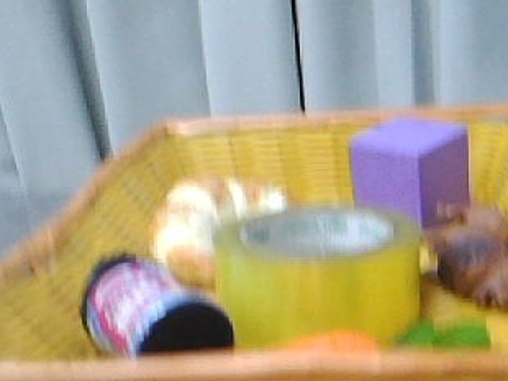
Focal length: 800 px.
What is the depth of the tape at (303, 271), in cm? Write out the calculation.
Physical span: about 10.2 cm
Edge pixels: (216, 279), (418, 272)
Apparent span = sqrt((418 - 216)^2 + (279 - 272)^2) = 202 px
Distance from the camera = focal length * physical span / apparent span = 800 * 10.2 / 202 = 40.4 cm
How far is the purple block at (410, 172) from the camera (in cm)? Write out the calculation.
Physical span: about 7.9 cm
Edge pixels: (353, 172), (467, 172)
Apparent span = 467 - 353 = 114 px
Distance from the camera = focal length * physical span / apparent span = 800 * 7.9 / 114 = 55.4 cm
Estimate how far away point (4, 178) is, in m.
0.792
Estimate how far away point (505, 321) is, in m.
0.432
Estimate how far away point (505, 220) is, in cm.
49.6
